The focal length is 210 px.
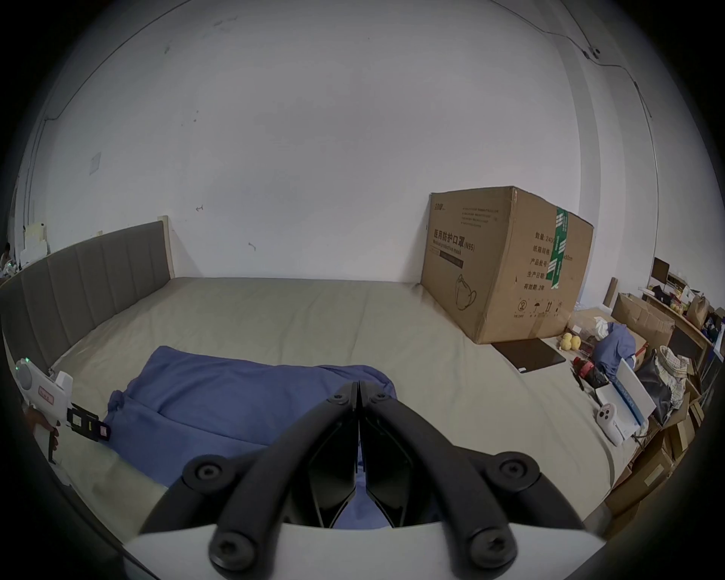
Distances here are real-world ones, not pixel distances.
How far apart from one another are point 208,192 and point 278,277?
629 mm

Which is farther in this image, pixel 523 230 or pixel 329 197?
pixel 329 197

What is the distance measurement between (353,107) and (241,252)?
95.4cm

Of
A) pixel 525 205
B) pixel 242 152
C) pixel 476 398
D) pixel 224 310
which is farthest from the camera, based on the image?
pixel 242 152

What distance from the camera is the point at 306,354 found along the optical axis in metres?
0.526

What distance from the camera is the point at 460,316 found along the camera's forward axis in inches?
29.22

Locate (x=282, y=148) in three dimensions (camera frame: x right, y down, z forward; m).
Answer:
(-0.397, -0.701, 0.863)

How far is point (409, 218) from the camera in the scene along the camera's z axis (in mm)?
1057

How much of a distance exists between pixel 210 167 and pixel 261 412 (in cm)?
119.7

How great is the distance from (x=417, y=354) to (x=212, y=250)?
3.794ft

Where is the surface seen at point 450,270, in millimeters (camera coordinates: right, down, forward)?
(363, -81, 837)

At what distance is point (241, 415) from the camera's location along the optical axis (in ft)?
1.055

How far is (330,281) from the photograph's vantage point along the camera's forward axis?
3.553ft

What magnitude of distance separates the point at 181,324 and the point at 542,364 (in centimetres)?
120.0

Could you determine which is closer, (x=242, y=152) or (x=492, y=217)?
(x=492, y=217)

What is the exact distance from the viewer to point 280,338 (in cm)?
57.9

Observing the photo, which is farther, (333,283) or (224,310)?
(333,283)

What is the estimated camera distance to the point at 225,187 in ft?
2.927

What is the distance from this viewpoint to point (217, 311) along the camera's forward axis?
0.680 m

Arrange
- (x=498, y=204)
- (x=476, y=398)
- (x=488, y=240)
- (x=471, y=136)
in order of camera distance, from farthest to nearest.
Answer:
(x=471, y=136)
(x=488, y=240)
(x=498, y=204)
(x=476, y=398)

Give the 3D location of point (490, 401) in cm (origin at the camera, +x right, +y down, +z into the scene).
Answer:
(29.3, 25.4, 39.2)

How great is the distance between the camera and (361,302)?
86.6 centimetres

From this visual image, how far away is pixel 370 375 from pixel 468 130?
1293mm
